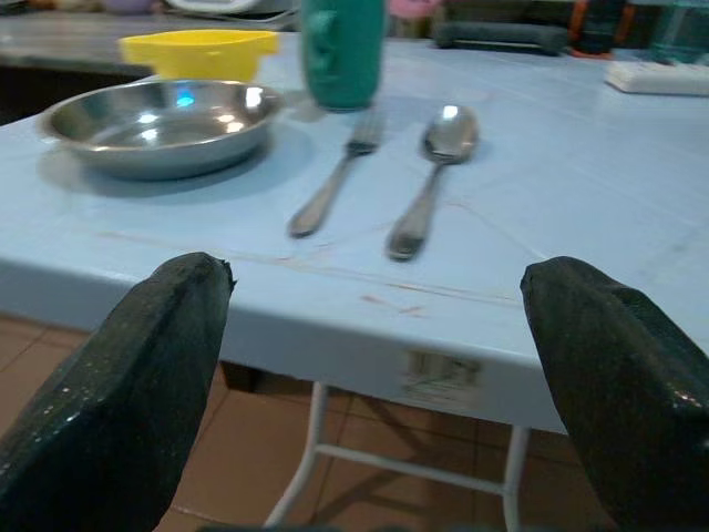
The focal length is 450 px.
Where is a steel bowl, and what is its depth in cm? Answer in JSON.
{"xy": [178, 128], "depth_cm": 35.8}
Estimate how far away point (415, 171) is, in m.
0.31
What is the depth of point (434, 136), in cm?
32.1
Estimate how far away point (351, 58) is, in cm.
37.0
